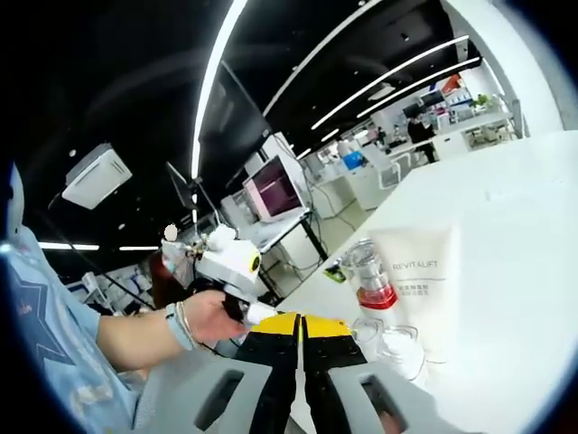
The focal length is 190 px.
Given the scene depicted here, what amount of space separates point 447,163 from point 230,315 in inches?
41.50

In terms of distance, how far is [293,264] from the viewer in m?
2.028

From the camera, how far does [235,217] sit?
16.364ft

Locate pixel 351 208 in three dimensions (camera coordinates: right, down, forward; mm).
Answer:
(966, -343, 3565)

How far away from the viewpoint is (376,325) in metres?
0.123

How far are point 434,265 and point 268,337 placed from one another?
10.1 cm

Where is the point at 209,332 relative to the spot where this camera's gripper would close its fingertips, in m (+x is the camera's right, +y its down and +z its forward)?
(-0.129, 0.080, 0.069)

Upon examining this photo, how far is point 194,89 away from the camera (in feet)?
5.146

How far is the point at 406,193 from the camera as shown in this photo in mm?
689

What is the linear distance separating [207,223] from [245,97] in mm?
4382

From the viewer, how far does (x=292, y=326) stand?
0.306ft

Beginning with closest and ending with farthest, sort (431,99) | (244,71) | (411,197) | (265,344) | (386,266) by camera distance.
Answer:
(265,344) < (386,266) < (411,197) < (244,71) < (431,99)

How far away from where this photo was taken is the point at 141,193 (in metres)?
2.458

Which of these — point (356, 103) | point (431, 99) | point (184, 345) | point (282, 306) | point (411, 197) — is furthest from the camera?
point (356, 103)

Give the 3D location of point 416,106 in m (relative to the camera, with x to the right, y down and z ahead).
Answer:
(2.750, -2.863, 3.265)

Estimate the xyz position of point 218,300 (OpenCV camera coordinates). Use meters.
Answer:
(-0.098, 0.087, 0.197)

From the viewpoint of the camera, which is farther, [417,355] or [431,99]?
[431,99]

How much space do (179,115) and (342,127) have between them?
4060 millimetres

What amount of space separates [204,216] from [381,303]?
479.0cm

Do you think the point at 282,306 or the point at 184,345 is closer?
the point at 184,345

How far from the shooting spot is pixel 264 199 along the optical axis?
87.1 centimetres

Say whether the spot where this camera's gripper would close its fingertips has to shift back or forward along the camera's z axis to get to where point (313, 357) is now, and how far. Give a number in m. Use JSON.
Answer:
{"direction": "back", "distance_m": 0.061}

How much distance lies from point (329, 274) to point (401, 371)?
38.7cm

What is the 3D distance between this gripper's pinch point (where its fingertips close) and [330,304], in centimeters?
26.2

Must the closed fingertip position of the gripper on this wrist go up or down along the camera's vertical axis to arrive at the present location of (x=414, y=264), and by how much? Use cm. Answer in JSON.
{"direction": "up", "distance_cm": 3.1}

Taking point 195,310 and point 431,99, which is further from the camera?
point 431,99

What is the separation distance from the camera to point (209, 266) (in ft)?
0.691
